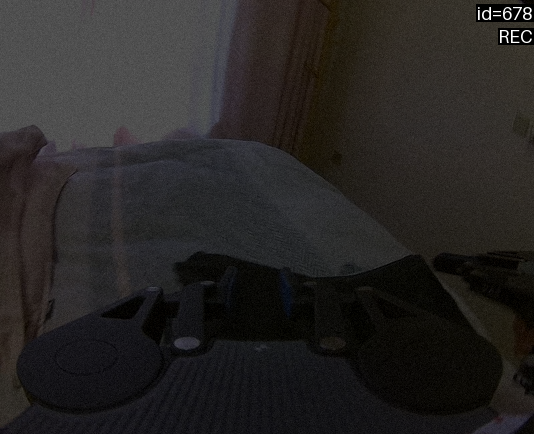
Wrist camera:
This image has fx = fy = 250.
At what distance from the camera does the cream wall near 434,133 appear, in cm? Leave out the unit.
102.9
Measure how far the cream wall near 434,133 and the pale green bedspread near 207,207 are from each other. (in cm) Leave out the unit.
121.1
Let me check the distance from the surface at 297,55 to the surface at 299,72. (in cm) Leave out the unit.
12.1
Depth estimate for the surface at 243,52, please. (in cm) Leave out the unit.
119.6
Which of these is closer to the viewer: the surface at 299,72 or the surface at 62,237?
surface at 62,237
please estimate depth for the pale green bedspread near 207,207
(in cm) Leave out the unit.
47.7
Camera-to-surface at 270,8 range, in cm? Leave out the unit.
109.1
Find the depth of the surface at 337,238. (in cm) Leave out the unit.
44.7
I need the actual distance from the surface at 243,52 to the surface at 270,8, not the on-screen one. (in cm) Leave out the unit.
34.7
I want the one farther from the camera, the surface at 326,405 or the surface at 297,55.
surface at 297,55
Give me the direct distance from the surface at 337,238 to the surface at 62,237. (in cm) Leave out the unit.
49.9
